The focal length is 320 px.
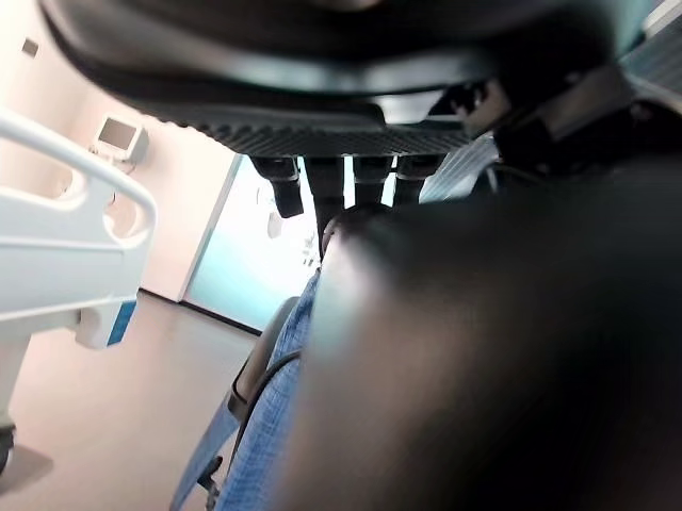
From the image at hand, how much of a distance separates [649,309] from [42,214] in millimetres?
560

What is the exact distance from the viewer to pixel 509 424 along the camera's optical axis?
0.085 metres

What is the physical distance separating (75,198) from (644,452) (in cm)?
60.2

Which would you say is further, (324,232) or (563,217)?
(324,232)

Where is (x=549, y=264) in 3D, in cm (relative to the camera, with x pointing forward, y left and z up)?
(6.4, -3.8, 0.1)

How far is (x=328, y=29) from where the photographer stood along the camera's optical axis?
0.045 m

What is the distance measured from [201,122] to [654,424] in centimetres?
11.6

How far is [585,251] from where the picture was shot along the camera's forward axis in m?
0.061

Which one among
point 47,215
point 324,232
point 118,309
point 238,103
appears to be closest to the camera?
point 238,103

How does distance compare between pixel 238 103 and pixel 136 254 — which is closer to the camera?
pixel 238 103

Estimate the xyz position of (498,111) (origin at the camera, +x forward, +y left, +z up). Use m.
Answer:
(0.059, -0.026, 0.029)

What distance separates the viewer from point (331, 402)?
10.4 centimetres

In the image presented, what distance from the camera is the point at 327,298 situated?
0.385 ft

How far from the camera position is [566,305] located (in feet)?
0.213

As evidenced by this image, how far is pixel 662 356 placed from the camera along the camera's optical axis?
55 millimetres

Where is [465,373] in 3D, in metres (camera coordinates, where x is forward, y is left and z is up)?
(0.090, -0.030, -0.030)

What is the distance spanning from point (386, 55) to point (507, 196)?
0.059 m

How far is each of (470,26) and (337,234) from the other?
75 mm

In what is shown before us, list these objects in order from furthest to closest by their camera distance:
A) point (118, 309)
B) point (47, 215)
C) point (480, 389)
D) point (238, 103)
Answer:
point (118, 309), point (47, 215), point (480, 389), point (238, 103)

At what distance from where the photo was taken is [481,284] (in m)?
0.094

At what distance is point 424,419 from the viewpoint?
9.3cm

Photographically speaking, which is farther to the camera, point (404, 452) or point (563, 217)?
point (404, 452)
